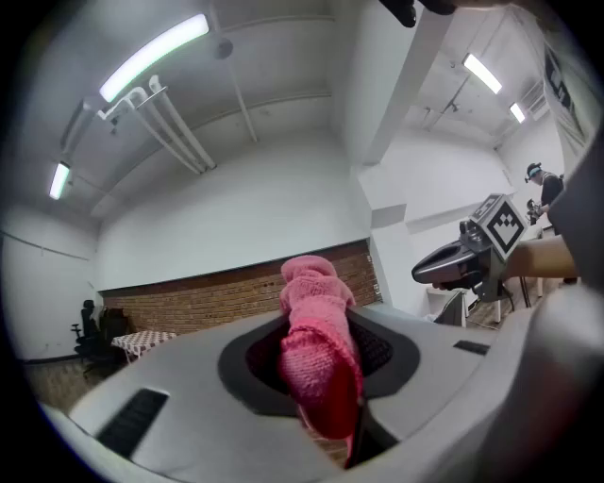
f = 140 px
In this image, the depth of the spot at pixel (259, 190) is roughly 143.7 cm.
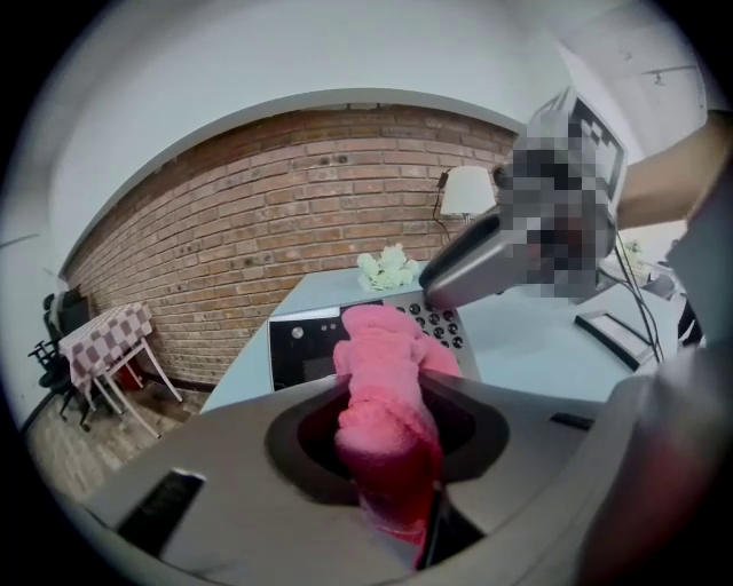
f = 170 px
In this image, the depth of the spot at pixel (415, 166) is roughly 59.5 cm.
